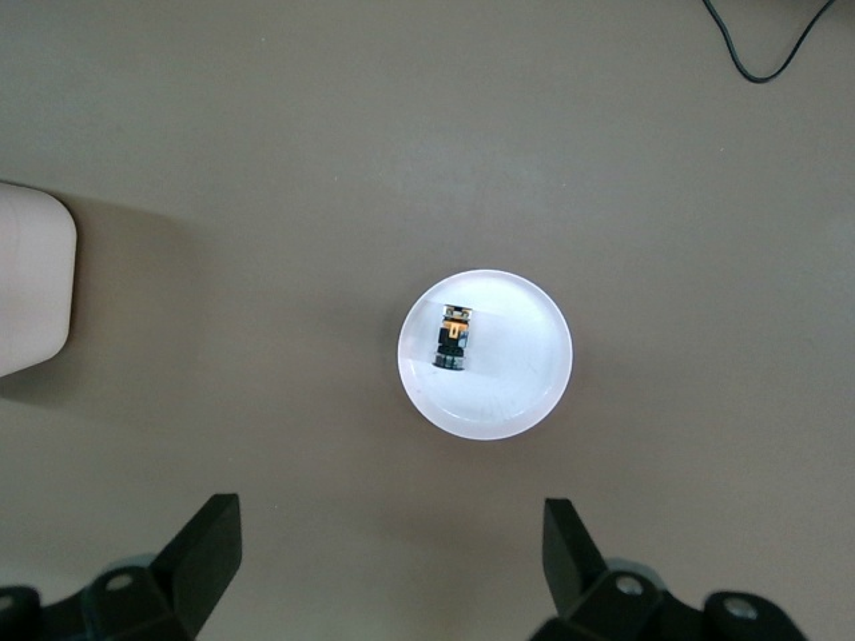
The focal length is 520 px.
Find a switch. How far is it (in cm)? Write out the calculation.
Location: (454, 337)
Edge pixels: (447, 369), (457, 306)
Size in the image = sqrt((457 - 447)**2 + (369 - 306)**2) = 64 px
Real size ~ 6.7 cm
Depth = focal length * real size / size in the image = 520 * 6.7 / 64 = 54.4 cm
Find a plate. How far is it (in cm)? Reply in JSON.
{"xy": [515, 387], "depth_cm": 56.2}
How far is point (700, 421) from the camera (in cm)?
55.8
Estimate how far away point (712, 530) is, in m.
0.575
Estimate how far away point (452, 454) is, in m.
0.588
